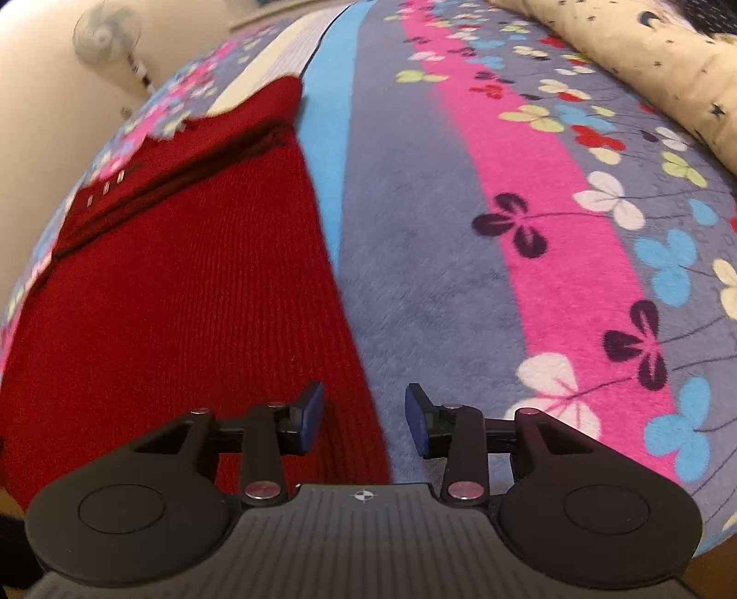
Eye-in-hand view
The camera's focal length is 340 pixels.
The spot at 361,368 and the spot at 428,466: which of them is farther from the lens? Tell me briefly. That's the spot at 361,368.
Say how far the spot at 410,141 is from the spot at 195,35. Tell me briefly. About 81.7 in, straight-line.
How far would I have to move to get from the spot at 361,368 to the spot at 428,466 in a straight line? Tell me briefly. I get 2.7 in.
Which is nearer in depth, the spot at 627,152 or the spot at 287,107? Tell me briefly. It's the spot at 627,152.
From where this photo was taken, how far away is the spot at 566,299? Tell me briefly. 7.9 in, roughly.
